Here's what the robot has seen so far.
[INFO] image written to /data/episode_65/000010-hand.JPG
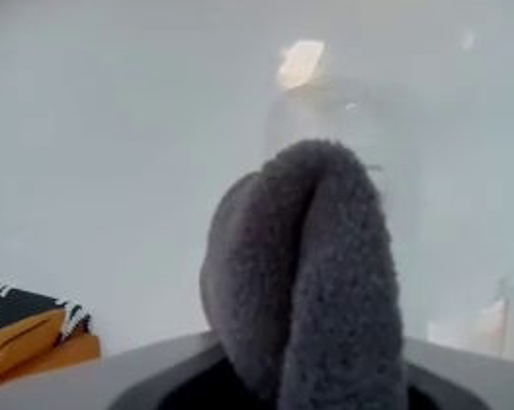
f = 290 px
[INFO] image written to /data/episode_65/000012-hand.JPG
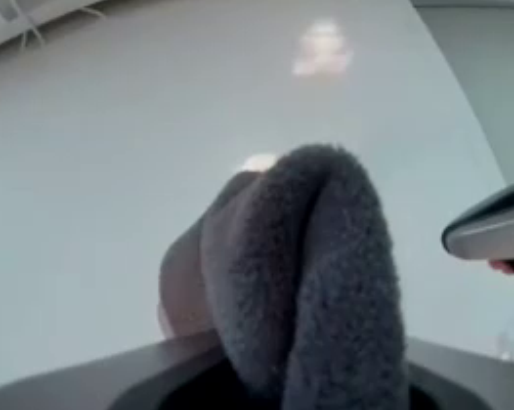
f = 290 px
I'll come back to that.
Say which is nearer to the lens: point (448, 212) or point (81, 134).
point (448, 212)
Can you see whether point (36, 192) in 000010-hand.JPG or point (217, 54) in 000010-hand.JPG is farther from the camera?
point (36, 192) in 000010-hand.JPG
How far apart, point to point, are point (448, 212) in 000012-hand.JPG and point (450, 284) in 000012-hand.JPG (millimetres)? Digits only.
265
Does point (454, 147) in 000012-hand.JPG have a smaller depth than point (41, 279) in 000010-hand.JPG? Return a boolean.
True
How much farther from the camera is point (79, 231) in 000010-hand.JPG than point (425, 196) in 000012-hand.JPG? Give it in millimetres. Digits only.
203
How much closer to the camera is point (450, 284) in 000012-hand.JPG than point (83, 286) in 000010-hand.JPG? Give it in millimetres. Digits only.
285
